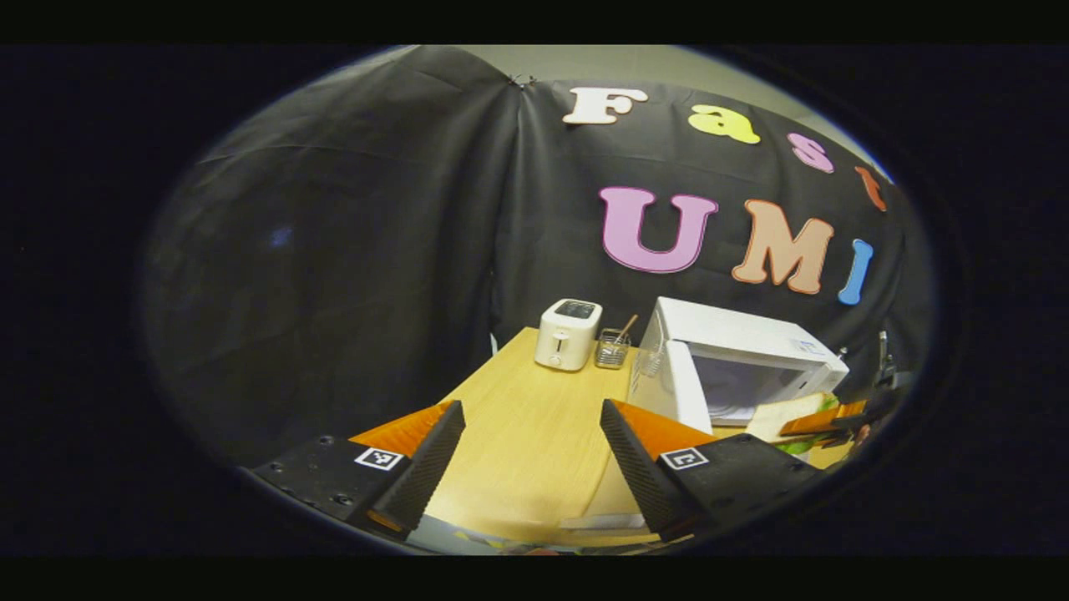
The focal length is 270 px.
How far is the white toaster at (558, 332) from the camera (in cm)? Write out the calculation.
Real size ≈ 14.3 cm
Edge pixels: (539, 328), (594, 340)
Size in pixels = √((594 - 539)² + (340 - 328)²) = 56 px
Distance from the camera = focal length × real size / size in pixels = 270 × 14.3 / 56 = 68.9 cm
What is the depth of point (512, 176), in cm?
76.2
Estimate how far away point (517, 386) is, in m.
0.599
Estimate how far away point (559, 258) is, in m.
0.809
